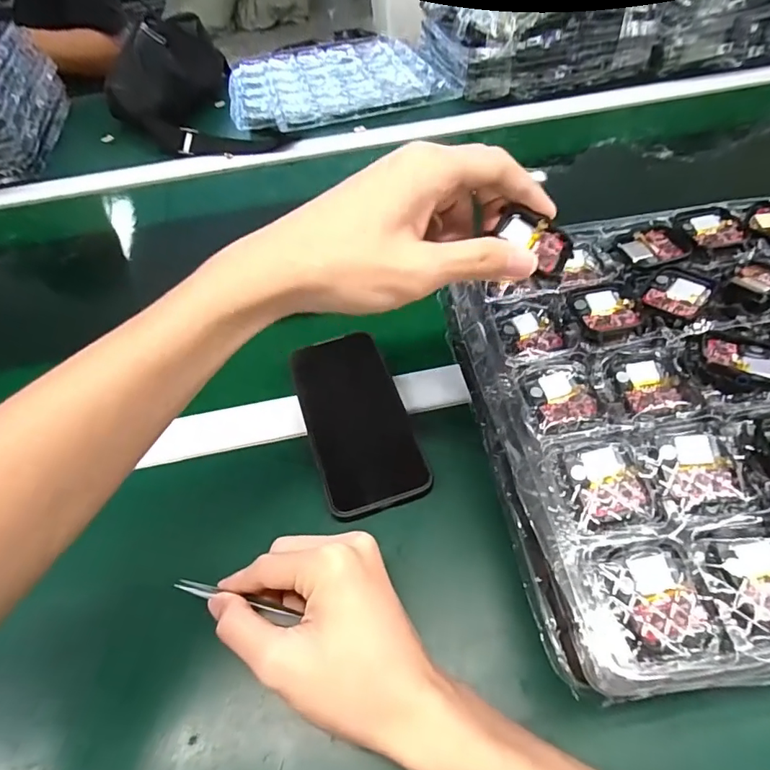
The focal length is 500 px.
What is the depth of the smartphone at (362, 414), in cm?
39.8
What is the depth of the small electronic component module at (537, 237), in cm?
27.9
